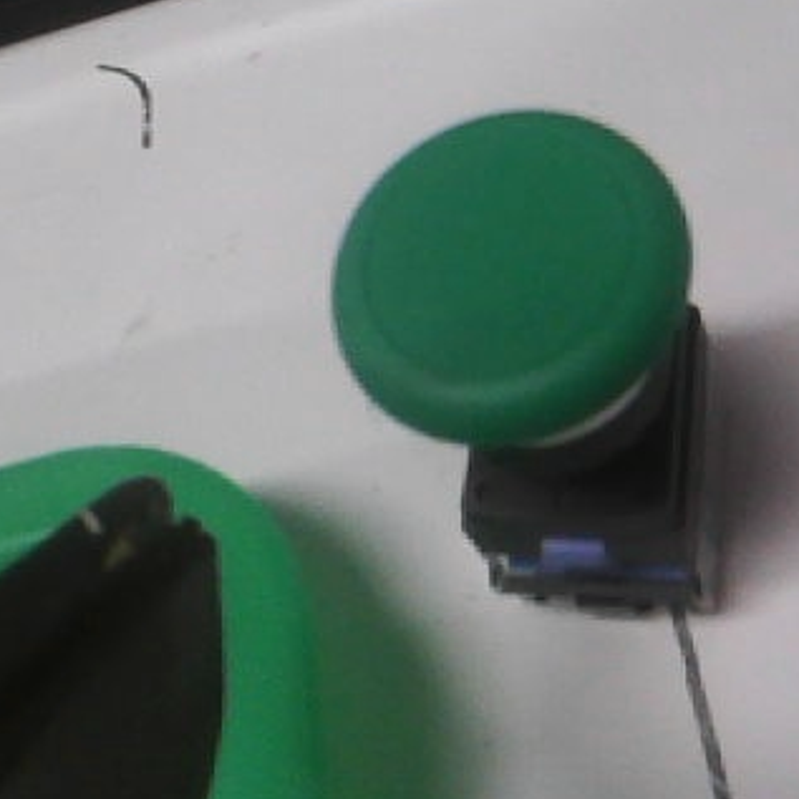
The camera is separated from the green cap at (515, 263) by 12.6 centimetres.
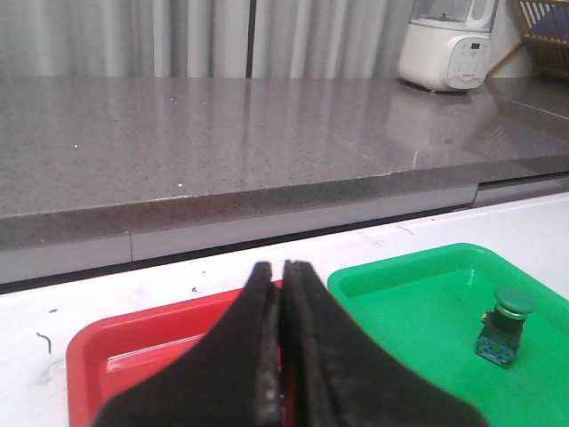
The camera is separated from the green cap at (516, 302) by 42.5 centimetres.
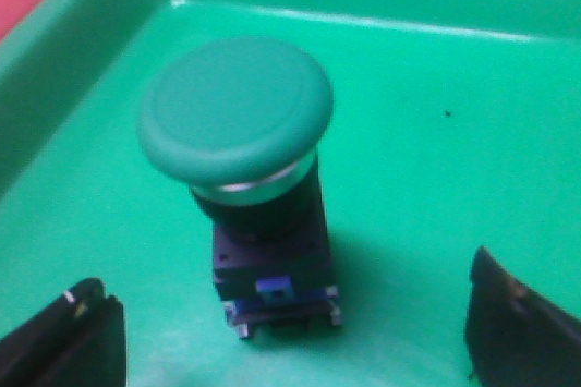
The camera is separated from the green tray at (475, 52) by 21.1 centimetres.
